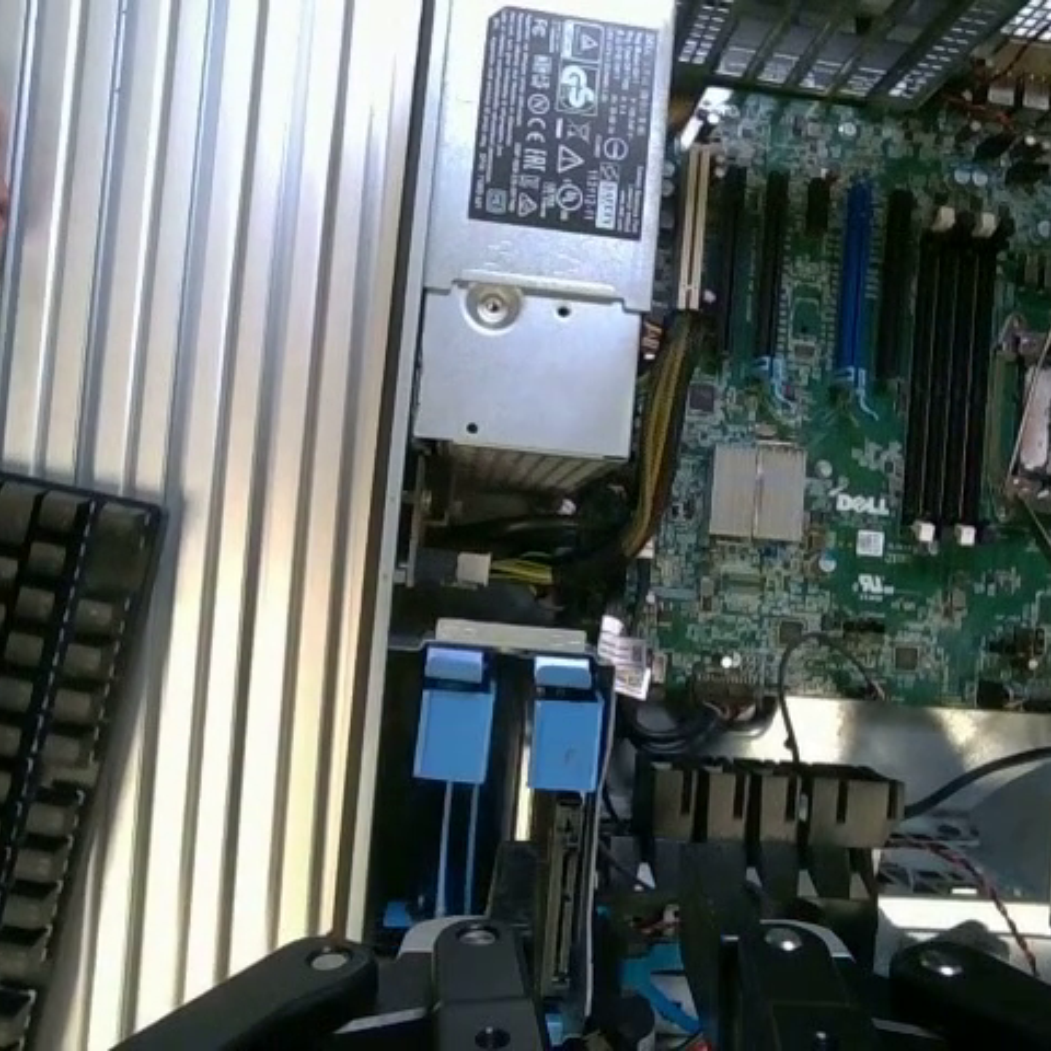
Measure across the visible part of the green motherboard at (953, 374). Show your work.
Actual size ≈ 27.9 cm
Endpoints: (929, 703), (972, 120)
Size in pixels = √((972 − 929)² + (703 − 120)²) = 585 px
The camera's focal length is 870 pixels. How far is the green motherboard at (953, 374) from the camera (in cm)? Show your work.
Distance from the camera = focal length × actual size ÷ size in pixels = 870 × 27.9 ÷ 585 = 41.5 cm
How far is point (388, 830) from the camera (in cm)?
28.0
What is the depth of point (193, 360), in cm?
40.0
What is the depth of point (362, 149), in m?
0.41
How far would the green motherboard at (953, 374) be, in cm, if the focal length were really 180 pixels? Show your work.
Distance from the camera = focal length × actual size ÷ size in pixels = 180 × 27.9 ÷ 585 = 8.6 cm
